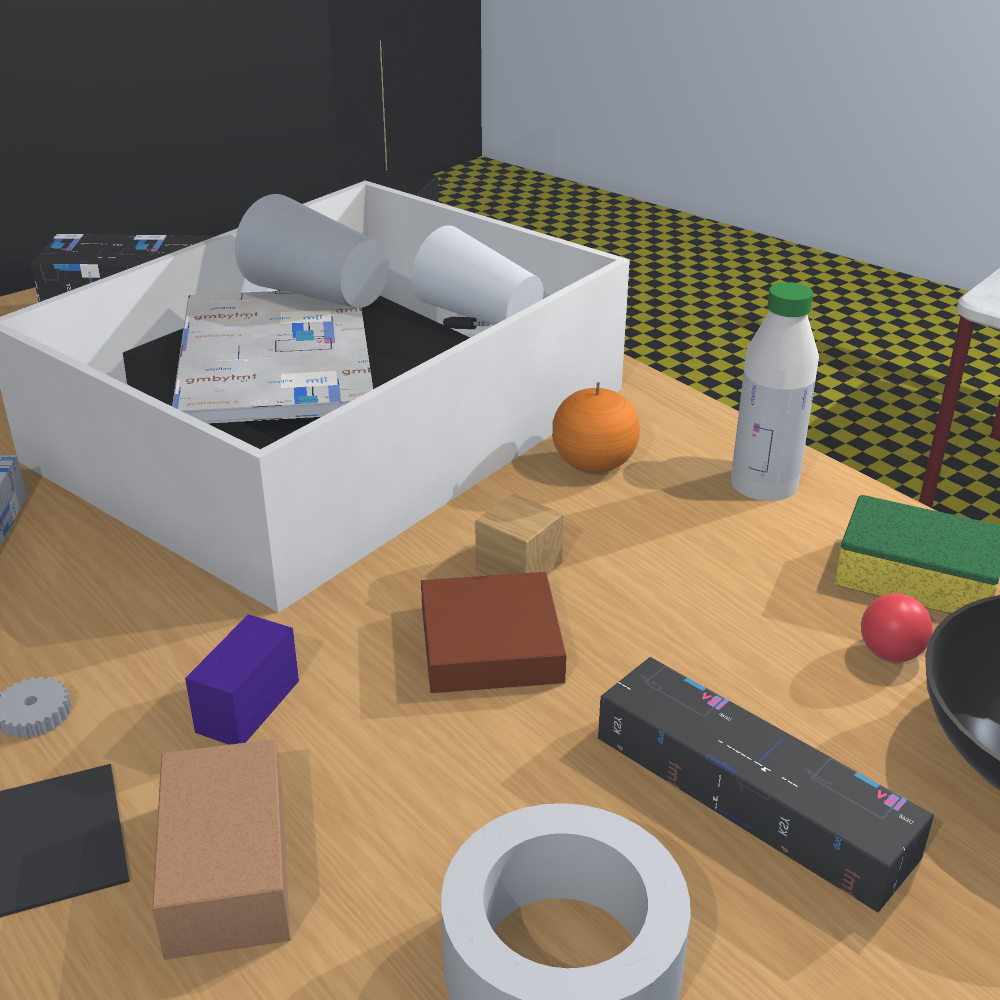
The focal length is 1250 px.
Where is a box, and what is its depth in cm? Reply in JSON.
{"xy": [220, 850], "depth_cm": 60.9}
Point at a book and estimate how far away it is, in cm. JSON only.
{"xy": [269, 357], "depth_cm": 92.9}
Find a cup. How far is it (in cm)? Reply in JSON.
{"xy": [471, 278], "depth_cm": 98.6}
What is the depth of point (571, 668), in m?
0.78
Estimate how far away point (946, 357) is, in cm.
314.7
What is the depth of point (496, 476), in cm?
96.7
